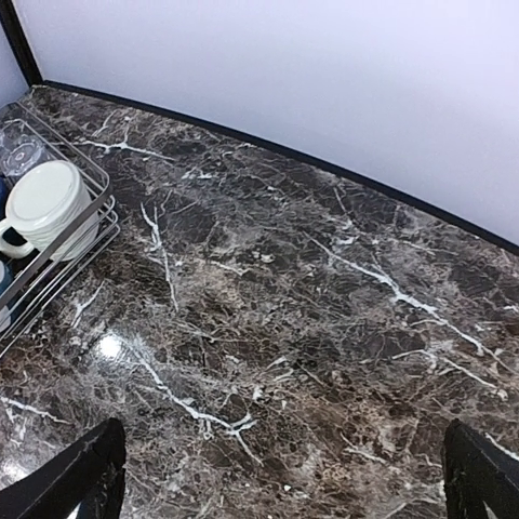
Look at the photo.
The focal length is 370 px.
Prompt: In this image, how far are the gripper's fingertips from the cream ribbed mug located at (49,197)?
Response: about 38.1 centimetres

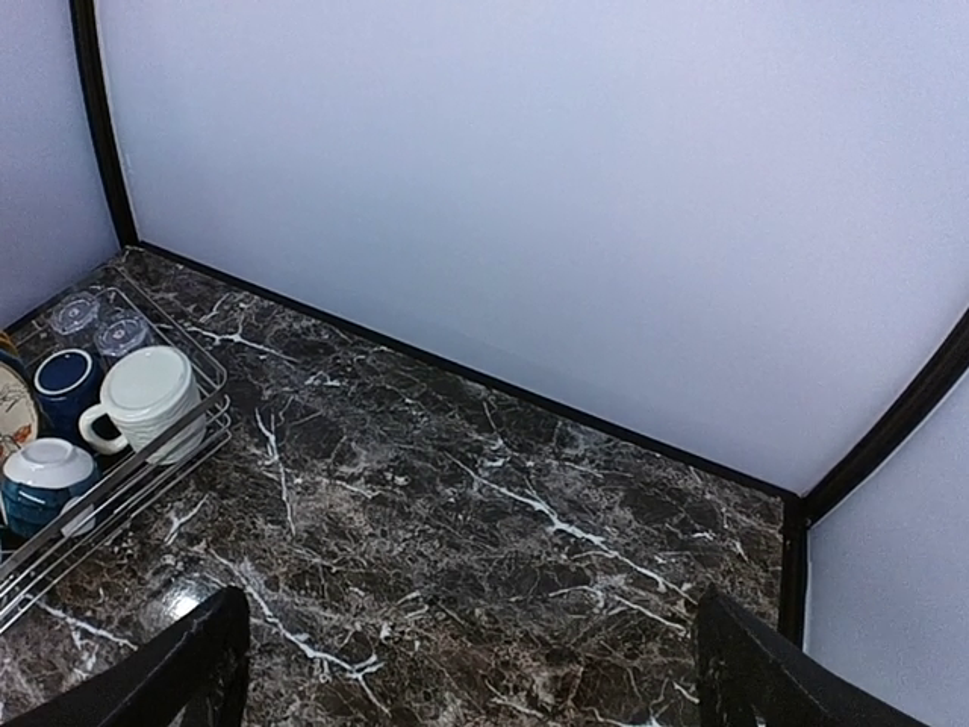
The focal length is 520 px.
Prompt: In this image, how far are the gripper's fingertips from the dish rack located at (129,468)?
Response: about 41.2 centimetres

